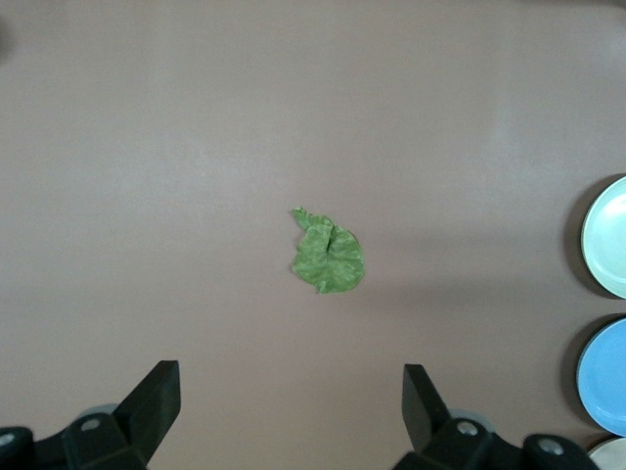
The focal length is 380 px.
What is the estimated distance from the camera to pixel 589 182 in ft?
1.898

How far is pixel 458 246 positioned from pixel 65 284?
2.045 feet

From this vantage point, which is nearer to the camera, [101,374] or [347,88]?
[347,88]

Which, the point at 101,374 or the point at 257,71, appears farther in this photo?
the point at 101,374

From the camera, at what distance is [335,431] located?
2.019 feet

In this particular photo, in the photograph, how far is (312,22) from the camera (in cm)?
56.1

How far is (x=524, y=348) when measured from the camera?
0.602 m

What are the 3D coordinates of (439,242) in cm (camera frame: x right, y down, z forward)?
(19.2, 0.5, 58.8)

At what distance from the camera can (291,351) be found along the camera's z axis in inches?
23.79

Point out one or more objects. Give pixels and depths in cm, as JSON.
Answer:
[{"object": "blue plate", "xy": [603, 376], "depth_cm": 59.7}, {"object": "mint plate", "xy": [607, 236], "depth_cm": 57.9}]

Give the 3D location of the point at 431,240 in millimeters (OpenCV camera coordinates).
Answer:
(179, 2, 588)

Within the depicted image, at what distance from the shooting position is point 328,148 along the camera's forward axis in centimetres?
57.7

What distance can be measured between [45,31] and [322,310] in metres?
0.594

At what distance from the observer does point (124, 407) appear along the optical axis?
0.379 ft

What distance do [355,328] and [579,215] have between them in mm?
390

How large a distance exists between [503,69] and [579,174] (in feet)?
0.656

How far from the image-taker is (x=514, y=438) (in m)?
0.615
